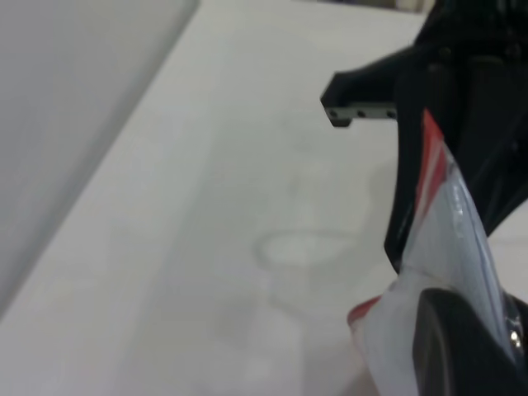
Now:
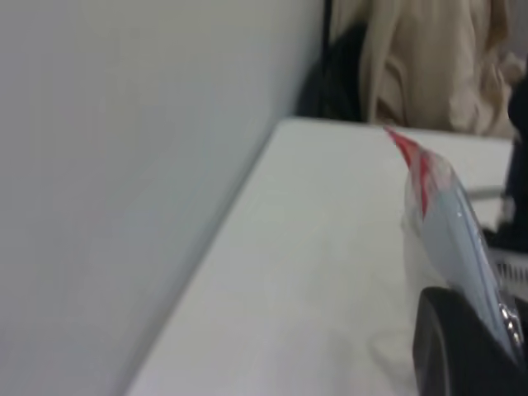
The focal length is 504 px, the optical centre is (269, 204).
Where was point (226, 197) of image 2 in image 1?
[142, 82]
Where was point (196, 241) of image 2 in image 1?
[105, 131]
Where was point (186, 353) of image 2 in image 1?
[95, 256]
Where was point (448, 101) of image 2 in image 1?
out of view
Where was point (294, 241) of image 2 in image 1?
[222, 131]
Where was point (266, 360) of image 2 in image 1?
[189, 260]
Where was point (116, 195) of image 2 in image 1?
out of view
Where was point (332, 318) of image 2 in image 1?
[264, 213]
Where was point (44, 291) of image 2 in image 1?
out of view
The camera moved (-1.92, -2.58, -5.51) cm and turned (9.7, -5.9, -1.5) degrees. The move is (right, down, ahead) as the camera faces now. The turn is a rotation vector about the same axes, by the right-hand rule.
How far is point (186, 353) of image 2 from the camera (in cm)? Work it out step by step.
Match in image 1: (95, 256)
Lens distortion: small
With the camera's turn undone = (95, 256) rotated by (-9.7, 5.9, 1.5) degrees = (145, 338)
Parallax in x = 145 − 186 = -41 px
Pixels from centre = 145 − 269 = -124 px
Depth = (focal length × move right − pixels from centre × move ahead) / parallax = (504 × (-1.92) − (-124) × (-5.51)) / (-41) = (-967.68 − 683.24) / (-41) = -1650.92 / (-41) = 40.3 cm
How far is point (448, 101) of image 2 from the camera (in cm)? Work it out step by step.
Match in image 1: out of view, so can't triangulate
Estimated depth ≈ 79.8 cm
